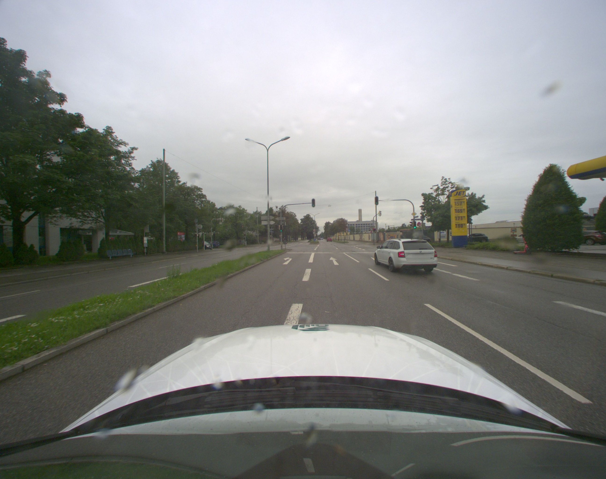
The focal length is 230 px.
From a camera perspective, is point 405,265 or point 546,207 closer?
point 405,265

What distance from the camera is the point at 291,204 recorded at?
2818cm

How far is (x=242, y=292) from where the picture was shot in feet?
21.6

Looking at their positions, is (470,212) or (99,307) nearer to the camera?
(99,307)

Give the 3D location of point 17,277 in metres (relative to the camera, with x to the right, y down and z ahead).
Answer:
(-14.40, 1.90, 11.26)

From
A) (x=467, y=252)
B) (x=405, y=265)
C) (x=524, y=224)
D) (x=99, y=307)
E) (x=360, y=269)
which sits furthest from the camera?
(x=467, y=252)

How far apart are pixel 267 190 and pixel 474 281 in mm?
16991

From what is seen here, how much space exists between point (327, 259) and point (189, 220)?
2560 centimetres

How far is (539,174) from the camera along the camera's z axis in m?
14.6

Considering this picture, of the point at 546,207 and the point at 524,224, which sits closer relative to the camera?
the point at 546,207

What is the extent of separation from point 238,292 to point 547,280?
33.3 feet

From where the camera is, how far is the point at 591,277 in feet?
24.4

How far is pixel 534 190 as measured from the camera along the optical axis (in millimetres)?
14624

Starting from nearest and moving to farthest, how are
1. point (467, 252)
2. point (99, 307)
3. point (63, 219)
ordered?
point (99, 307), point (467, 252), point (63, 219)

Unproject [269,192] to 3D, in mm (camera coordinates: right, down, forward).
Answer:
(-3462, -4152, 20781)

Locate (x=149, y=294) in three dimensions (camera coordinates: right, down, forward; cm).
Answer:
(-384, 134, 550)

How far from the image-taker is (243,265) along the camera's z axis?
11147mm

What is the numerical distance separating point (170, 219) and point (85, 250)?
1289 cm

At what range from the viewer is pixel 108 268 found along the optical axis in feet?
47.9

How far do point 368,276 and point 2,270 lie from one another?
67.9 ft

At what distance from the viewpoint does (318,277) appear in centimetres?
885

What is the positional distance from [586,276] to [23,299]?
1805cm

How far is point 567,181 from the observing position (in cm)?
1378
